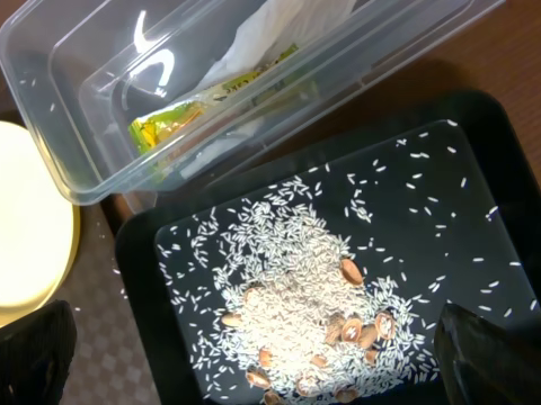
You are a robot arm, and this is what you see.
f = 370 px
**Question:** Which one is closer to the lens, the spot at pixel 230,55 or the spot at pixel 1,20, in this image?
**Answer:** spot at pixel 230,55

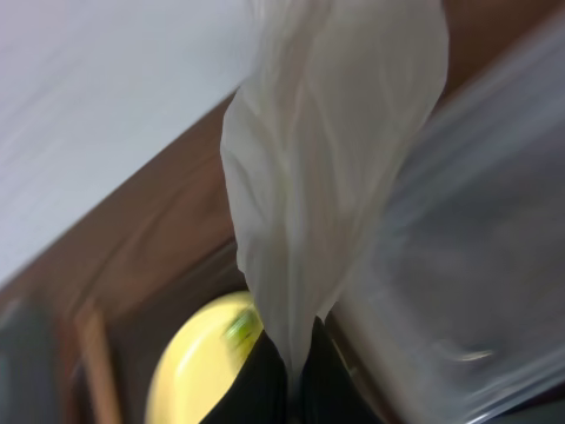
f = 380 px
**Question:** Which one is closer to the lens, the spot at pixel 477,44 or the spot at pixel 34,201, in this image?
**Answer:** spot at pixel 477,44

